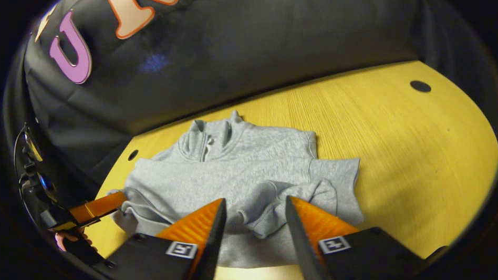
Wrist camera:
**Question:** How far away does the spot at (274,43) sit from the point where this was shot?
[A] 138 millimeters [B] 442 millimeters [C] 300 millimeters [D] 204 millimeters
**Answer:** [C] 300 millimeters

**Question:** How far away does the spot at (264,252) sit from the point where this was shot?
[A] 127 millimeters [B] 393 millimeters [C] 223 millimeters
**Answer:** [A] 127 millimeters

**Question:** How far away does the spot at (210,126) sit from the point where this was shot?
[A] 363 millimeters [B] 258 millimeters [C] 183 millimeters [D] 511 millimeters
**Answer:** [A] 363 millimeters

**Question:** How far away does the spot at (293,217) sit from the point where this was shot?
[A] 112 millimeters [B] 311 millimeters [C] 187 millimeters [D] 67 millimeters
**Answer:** [A] 112 millimeters

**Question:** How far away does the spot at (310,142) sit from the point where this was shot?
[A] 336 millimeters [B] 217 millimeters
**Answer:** [B] 217 millimeters

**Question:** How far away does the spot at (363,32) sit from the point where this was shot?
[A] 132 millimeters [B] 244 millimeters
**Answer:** [B] 244 millimeters

